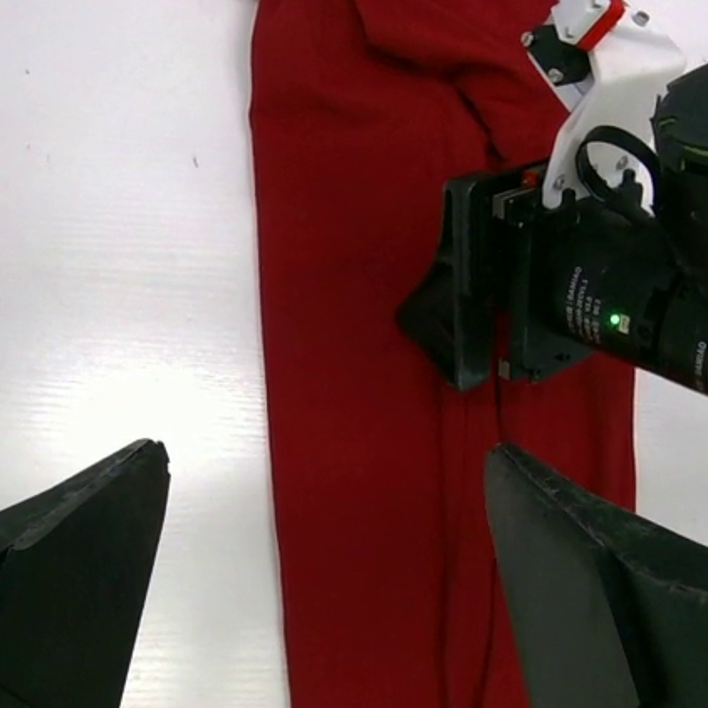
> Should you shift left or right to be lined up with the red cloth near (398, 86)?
right
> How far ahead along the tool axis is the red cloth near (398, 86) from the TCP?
0.306 metres
